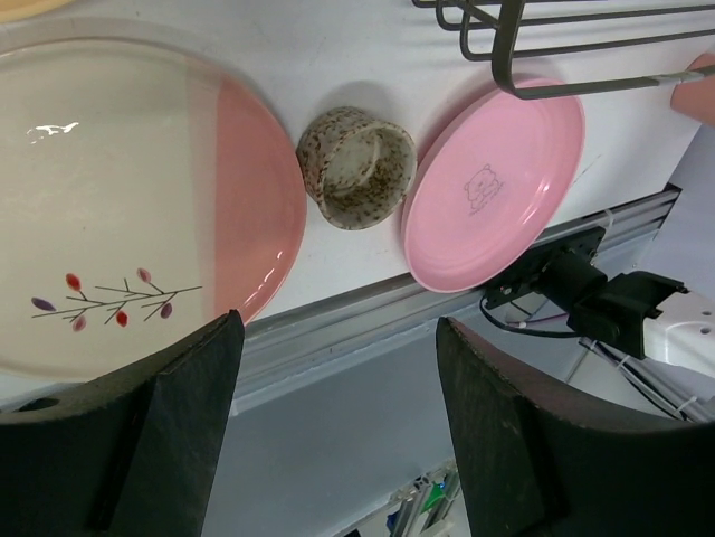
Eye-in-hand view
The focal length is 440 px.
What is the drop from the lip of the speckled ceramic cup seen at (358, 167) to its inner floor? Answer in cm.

3.3 cm

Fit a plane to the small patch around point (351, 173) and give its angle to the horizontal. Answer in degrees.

1 deg

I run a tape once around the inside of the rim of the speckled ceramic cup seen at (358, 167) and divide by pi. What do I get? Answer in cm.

6.6 cm

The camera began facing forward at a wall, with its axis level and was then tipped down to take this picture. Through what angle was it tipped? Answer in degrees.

40 deg

